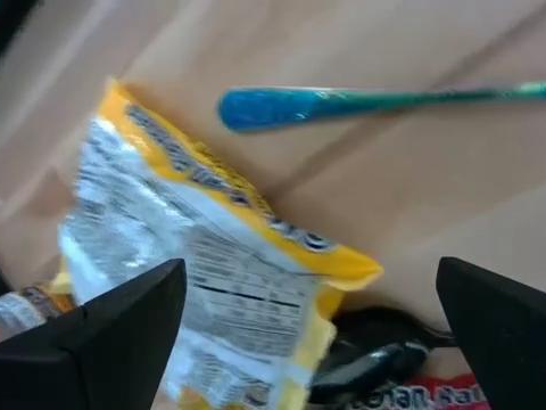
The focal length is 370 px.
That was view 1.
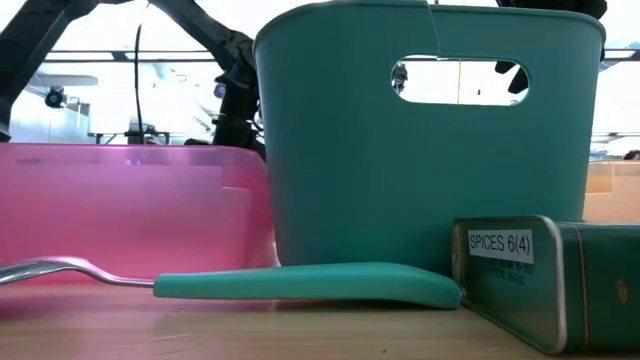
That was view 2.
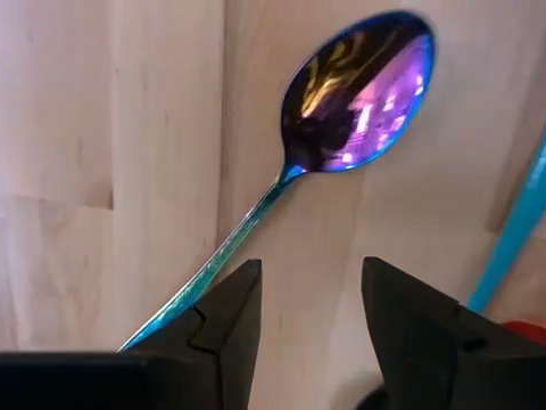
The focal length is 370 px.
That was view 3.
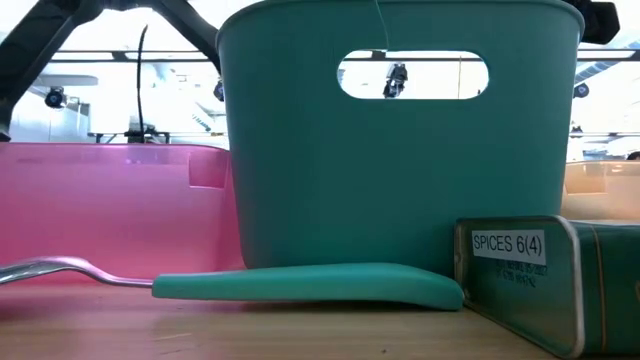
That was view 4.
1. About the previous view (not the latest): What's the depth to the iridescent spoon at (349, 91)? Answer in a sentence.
It's about 10.3 cm away.
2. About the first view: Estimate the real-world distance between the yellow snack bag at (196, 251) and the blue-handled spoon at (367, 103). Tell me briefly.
Roughly 8.1 cm in a straight line.
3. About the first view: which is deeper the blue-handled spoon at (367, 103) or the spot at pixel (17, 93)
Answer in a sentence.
My answer is the spot at pixel (17, 93).
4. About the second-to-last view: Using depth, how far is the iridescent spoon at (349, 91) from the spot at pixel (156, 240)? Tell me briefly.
Straight line: 8.4 cm.
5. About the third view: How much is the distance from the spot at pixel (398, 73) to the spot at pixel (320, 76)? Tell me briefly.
Straight line: 2.1 cm.
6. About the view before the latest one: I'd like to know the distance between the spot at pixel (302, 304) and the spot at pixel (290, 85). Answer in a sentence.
It comes to 7.8 cm.
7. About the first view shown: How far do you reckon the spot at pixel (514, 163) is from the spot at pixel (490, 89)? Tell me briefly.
Close to 2.6 cm.
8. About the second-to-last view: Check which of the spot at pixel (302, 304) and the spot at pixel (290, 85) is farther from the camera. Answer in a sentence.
That's the spot at pixel (302, 304).
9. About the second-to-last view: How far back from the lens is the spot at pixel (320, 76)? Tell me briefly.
10.4 cm.
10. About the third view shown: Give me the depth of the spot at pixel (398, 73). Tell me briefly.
10.1 cm from the camera.
